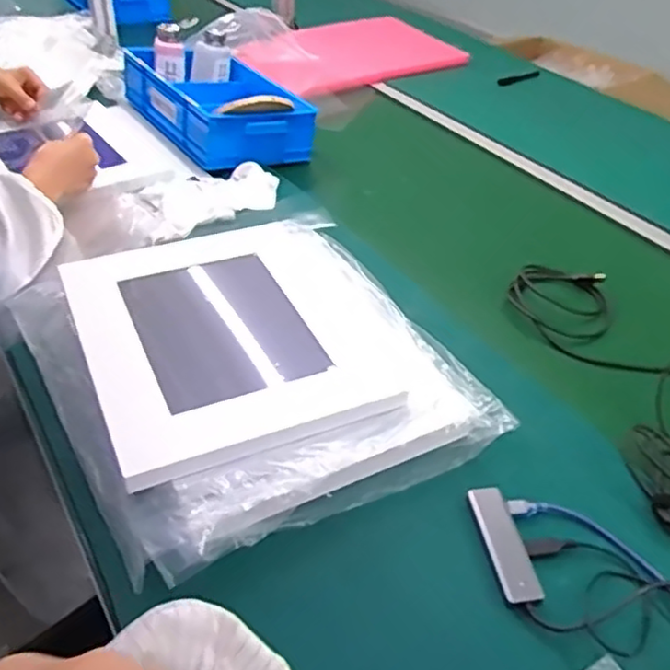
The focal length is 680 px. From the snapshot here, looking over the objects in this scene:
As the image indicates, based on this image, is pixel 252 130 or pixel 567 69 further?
pixel 567 69

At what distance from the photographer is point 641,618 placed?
49.4 centimetres

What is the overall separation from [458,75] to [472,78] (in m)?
0.04

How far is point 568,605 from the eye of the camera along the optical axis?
1.652ft

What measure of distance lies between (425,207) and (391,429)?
68.9cm

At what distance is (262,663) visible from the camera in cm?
22.7

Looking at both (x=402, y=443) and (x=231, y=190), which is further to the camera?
(x=231, y=190)

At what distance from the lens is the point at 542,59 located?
7.359 feet

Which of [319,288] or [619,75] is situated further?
[619,75]

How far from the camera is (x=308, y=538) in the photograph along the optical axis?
0.54 metres

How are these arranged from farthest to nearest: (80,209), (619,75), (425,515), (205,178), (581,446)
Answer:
(619,75) → (205,178) → (80,209) → (581,446) → (425,515)

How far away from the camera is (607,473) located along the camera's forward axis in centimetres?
59.6

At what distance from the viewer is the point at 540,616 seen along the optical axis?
0.50 m

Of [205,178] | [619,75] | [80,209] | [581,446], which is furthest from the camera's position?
[619,75]

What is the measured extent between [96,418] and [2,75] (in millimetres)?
929

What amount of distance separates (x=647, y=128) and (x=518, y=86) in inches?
11.78

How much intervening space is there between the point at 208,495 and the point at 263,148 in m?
0.72

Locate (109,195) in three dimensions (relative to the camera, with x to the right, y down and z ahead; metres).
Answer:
(-0.328, -0.203, 0.986)

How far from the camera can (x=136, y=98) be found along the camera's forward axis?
1.32 m

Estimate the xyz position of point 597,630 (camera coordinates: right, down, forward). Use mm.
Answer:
(189, 213, 487)

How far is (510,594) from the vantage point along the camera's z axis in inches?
19.99

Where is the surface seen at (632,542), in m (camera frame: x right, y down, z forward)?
(0.244, 0.170, 0.555)

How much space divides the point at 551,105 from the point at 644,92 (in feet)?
2.66
